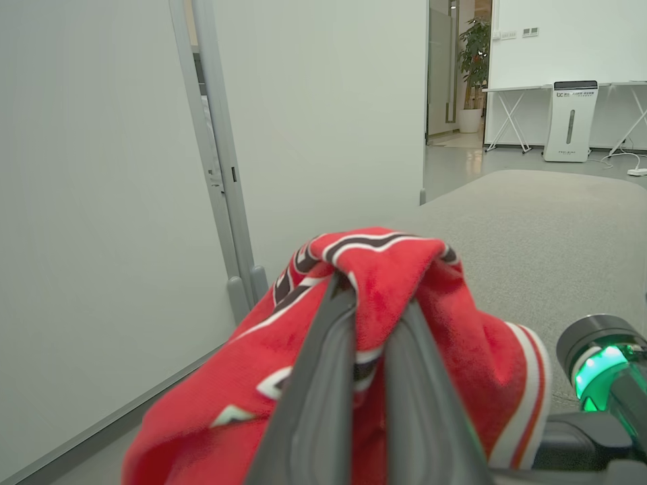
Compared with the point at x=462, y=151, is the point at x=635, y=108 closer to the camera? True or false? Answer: True
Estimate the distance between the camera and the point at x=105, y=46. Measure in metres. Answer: 0.56
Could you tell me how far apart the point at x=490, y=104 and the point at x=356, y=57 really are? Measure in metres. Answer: 3.24
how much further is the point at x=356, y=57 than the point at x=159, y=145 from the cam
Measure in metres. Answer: 0.33
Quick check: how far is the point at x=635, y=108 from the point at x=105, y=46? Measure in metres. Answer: 3.87
